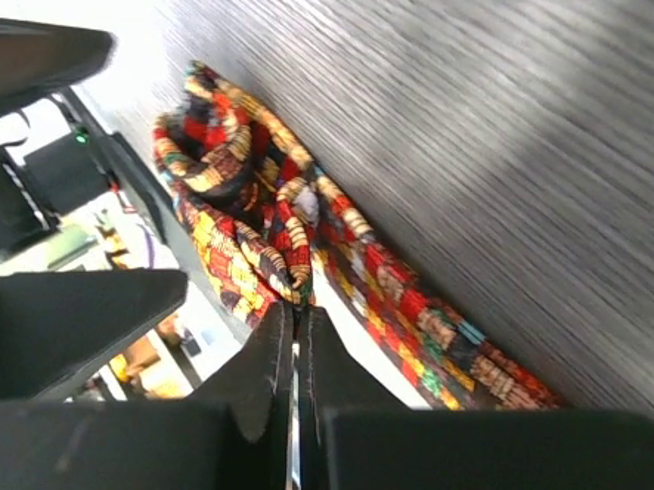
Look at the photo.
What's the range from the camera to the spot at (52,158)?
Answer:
47.5 cm
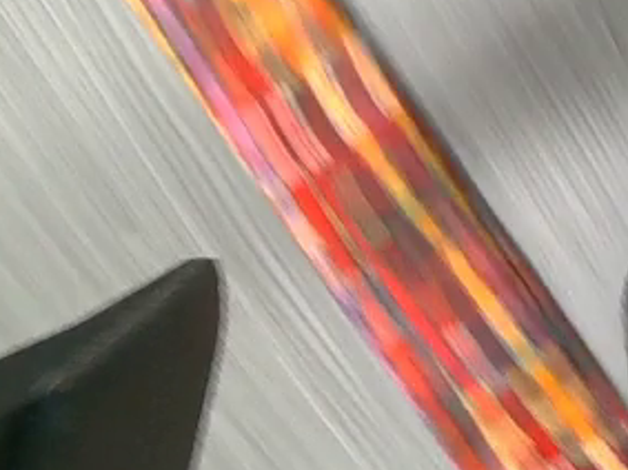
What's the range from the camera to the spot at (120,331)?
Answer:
11.2 cm
